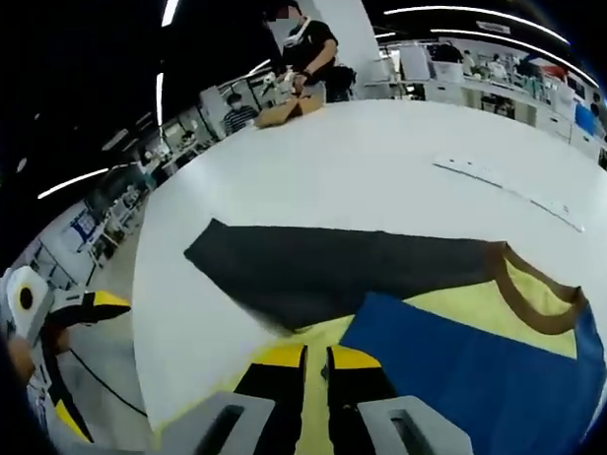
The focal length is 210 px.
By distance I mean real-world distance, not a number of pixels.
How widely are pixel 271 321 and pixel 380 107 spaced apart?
79.5 cm

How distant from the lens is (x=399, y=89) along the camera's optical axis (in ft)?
6.719

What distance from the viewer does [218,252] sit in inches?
12.17

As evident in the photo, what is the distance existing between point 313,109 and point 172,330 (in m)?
1.094

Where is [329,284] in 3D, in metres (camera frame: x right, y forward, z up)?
(0.025, 0.197, -0.055)

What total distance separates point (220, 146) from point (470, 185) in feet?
4.434

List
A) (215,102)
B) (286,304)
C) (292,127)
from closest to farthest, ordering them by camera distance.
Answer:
(286,304)
(292,127)
(215,102)

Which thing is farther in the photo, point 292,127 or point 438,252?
point 292,127

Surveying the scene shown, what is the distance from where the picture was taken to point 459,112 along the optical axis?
0.460 meters

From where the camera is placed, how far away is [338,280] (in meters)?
0.197

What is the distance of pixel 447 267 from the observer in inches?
6.29

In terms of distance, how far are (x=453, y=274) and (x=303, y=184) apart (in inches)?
11.16

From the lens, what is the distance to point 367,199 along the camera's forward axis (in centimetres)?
27.8

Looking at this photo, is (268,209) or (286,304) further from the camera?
(268,209)

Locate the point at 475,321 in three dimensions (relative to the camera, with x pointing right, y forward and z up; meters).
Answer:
(0.138, 0.112, -0.072)

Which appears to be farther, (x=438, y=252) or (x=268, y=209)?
(x=268, y=209)

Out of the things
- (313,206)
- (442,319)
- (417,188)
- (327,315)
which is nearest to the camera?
(442,319)

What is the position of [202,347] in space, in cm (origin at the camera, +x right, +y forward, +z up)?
(-11.8, 19.0, -13.3)

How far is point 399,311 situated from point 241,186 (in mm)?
436

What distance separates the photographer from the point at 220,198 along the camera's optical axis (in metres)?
0.480

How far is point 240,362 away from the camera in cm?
16.4

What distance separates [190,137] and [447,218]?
5663 millimetres

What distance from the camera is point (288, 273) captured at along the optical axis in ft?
0.747
